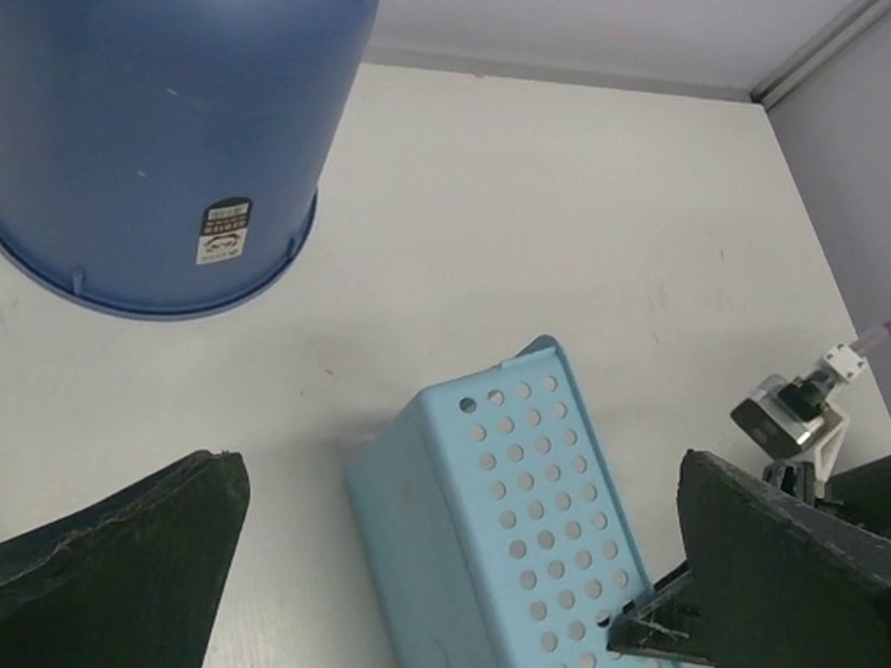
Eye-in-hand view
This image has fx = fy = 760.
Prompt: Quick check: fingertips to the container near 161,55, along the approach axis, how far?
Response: roughly 22.9 centimetres

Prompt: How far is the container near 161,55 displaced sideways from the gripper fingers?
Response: 13.0 centimetres left

